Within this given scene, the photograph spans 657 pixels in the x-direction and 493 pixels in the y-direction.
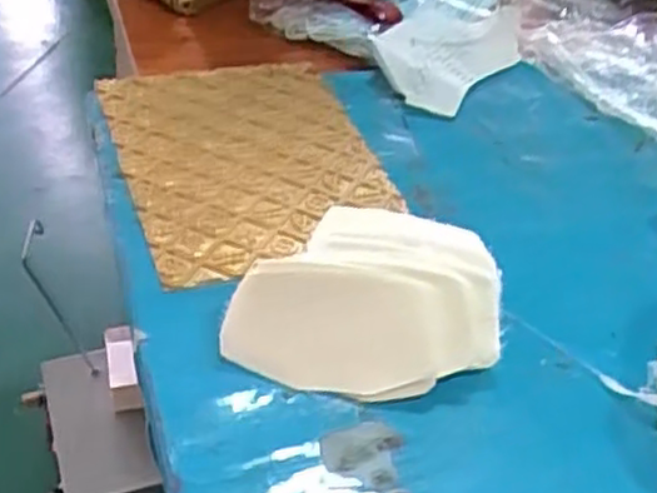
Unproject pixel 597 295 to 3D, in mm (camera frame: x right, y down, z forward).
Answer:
(143, 26, 470)

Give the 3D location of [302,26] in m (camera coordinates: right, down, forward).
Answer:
(-0.019, -0.158, 0.640)

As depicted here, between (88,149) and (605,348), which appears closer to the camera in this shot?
(605,348)

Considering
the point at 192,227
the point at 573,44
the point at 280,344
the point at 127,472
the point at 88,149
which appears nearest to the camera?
the point at 280,344

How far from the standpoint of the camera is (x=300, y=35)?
64.3cm

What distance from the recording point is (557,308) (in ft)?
1.508

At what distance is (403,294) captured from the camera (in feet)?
1.350

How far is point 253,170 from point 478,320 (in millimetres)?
173

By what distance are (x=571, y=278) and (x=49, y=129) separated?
1.368m

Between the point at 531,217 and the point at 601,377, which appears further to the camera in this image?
the point at 531,217

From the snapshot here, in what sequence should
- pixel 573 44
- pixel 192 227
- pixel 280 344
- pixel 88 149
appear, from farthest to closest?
1. pixel 88 149
2. pixel 573 44
3. pixel 192 227
4. pixel 280 344

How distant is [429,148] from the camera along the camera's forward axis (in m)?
0.554

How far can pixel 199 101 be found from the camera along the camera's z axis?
0.565m

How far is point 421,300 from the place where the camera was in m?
0.411

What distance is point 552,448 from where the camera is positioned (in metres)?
0.400

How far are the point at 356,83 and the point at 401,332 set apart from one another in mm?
244

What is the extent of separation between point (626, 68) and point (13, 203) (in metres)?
1.238

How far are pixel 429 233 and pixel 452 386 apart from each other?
7.6cm

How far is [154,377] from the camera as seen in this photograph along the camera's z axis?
417mm

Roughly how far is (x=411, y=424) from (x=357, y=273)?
0.073 m

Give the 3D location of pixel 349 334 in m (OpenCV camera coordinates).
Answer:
(0.010, 0.041, 0.412)

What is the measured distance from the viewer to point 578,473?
1.286ft

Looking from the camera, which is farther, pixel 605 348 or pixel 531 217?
pixel 531 217
